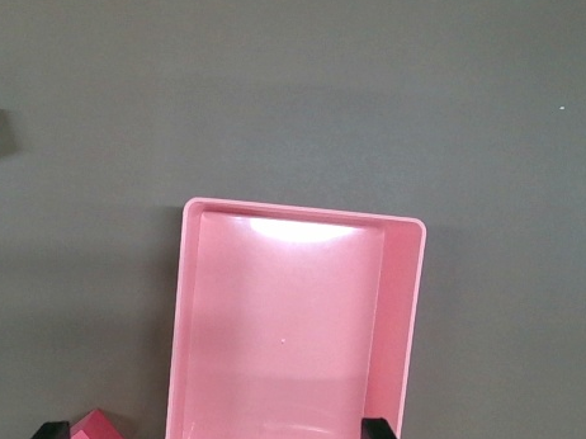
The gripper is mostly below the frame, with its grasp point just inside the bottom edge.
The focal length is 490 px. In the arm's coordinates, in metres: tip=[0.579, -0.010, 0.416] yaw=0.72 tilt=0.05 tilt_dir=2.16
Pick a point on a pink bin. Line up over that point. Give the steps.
Pink bin: pixel (294, 301)
Going straight down, the gripper lands at: (234, 277)
Error right in the picture ≈ 0.072 m
Error up in the picture ≈ -0.030 m
Picture right, in the arm's axes = (cos(yaw), sin(yaw)) = (cos(0.72), sin(0.72)) = (0.752, 0.659)
Picture up, in the arm's axes = (-sin(yaw), cos(yaw)) = (-0.659, 0.752)
Move = error right · picture right + error up · picture up = 0.072 · (0.752, 0.659) + (-0.030) · (-0.659, 0.752) = (0.074, 0.025) m
Target = tip + move = (0.579, -0.010) + (0.074, 0.025) = (0.653, 0.015) m
Length of the move = √(0.074² + 0.025²) = 0.078 m
Already lined up (within 0.02 m)? 0.078 ≥ 0.02, so no
